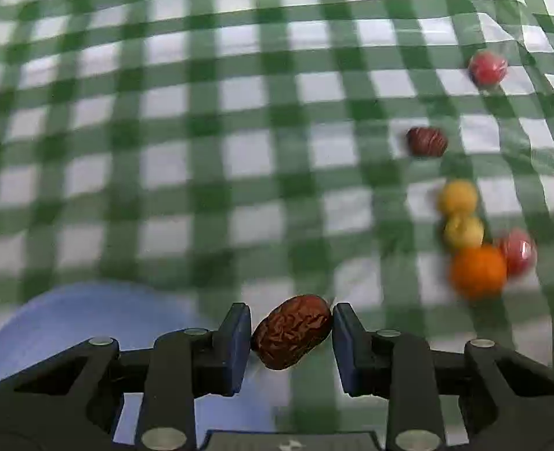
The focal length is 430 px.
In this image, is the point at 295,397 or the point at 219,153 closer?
the point at 295,397

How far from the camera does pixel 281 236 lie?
0.284 metres

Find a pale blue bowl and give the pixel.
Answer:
[86, 332]

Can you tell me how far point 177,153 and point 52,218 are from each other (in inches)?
4.10

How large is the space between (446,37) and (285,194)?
222mm

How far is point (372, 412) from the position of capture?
0.237m

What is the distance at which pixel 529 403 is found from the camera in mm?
65

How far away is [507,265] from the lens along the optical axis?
0.258 metres

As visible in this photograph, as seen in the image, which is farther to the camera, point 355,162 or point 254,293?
point 355,162

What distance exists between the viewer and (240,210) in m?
0.291

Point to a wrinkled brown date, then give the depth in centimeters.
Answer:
(293, 339), 14.1 centimeters

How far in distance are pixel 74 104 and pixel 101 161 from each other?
6.6cm

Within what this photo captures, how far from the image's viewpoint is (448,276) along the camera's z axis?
0.273 metres

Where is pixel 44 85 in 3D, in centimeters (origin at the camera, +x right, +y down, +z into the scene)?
(-20.6, -12.0, 32.6)

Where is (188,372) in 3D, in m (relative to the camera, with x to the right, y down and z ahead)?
(-0.018, 0.030, 0.083)

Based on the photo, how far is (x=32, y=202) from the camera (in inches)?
11.27

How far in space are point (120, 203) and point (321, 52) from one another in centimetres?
20.5

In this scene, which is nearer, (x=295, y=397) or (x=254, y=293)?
(x=295, y=397)

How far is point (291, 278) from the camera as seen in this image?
272 millimetres
